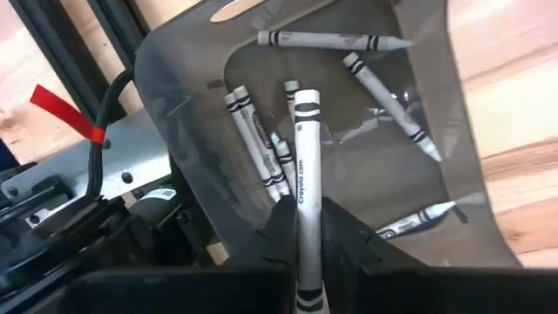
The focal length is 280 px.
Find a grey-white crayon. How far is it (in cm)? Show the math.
Pixel: (353, 62)
Edges: (347, 56), (440, 159)
Size in the image = √((440 - 347)² + (159 - 56)²) = 139 px
True size ≈ 9.3 cm
Depth = focal length × true size / size in the image = 280 × 9.3 / 139 = 18.7 cm
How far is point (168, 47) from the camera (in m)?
0.131
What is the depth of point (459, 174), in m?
0.200
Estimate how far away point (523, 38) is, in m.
0.165
